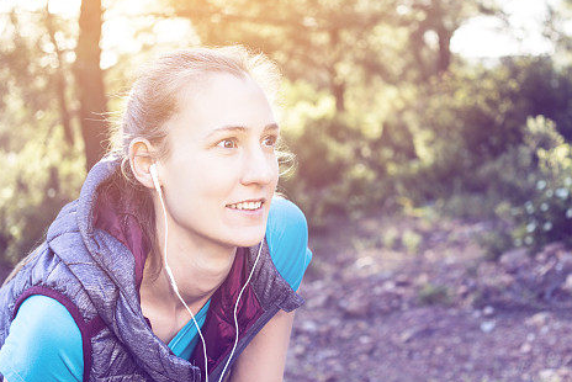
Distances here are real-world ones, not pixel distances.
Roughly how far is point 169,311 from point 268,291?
26 centimetres

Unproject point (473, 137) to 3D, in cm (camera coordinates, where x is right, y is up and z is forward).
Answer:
(229, 65, 924)

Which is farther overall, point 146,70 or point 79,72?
point 79,72

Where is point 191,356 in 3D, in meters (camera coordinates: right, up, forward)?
(-0.26, -0.46, 2.18)

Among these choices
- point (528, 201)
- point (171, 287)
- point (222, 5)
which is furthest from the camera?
point (222, 5)

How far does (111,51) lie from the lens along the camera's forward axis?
9495mm

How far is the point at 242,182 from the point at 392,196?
7.90 m

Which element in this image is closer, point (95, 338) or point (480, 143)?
point (95, 338)

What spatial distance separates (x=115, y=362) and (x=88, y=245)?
27 cm

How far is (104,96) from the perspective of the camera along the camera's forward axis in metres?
7.71

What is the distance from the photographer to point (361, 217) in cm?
911

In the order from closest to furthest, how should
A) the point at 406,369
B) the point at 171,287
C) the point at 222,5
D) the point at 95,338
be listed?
the point at 95,338
the point at 171,287
the point at 406,369
the point at 222,5

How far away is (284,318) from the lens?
2329mm

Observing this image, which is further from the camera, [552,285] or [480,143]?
[480,143]

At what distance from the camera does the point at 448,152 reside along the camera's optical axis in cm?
915

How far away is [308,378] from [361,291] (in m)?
1.54

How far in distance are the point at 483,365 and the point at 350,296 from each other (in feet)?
5.86

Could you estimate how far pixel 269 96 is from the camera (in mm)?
2132

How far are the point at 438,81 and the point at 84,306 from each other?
10567 mm

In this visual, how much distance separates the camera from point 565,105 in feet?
30.8

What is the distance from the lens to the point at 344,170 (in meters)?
10.9

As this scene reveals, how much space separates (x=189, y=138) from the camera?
1876mm

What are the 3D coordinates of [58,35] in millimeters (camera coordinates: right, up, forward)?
(-2513, 1738, 8863)
